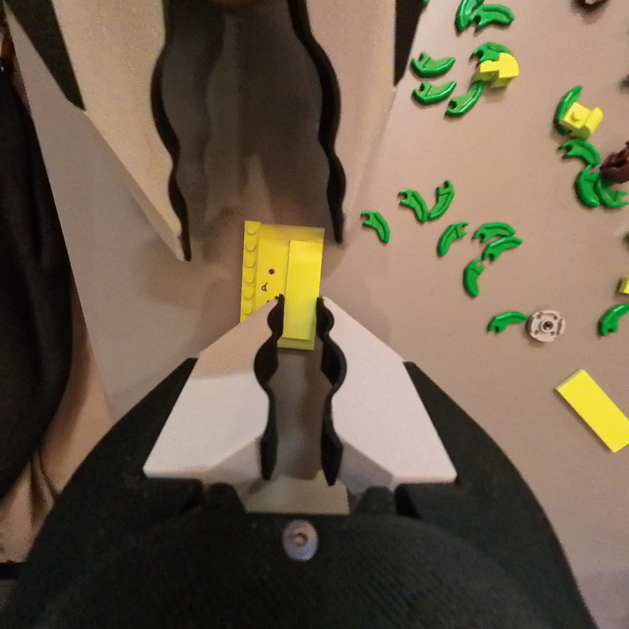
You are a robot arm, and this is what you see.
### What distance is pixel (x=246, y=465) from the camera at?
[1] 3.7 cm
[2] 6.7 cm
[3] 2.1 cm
2

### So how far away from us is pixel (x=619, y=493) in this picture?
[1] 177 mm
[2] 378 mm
1

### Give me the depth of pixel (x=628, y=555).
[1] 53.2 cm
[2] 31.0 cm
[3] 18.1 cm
3

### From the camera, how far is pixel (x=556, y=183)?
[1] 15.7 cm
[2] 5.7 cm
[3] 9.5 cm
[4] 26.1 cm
1

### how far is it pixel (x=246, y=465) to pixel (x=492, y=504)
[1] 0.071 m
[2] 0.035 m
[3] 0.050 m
3

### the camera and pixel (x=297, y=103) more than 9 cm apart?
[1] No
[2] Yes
2

